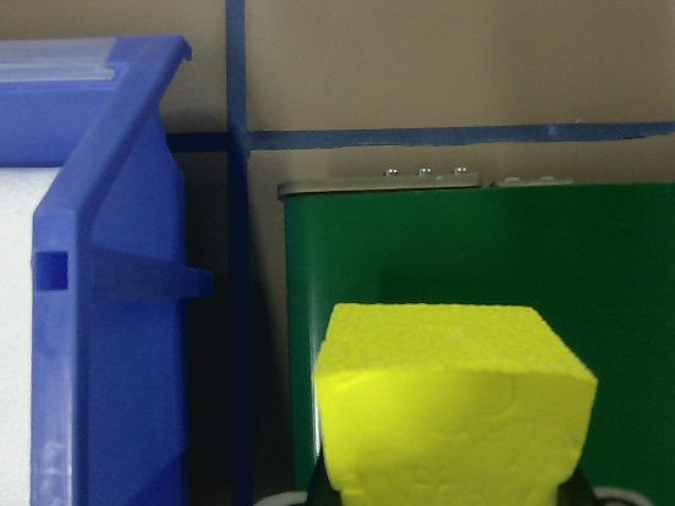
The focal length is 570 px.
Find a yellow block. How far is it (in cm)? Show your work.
Position in the image: (455, 407)
Opposite edges: (322, 427), (587, 427)
Size in pixels = 587 − 322 = 265 px
True size ≈ 5.7 cm
Distance = focal length × true size ÷ size in pixels = 570 × 5.7 ÷ 265 = 12.3 cm
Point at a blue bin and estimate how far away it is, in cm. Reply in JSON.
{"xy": [113, 281], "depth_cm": 17.4}
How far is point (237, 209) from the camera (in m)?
0.289
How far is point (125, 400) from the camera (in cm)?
19.0
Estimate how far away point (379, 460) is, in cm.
12.2
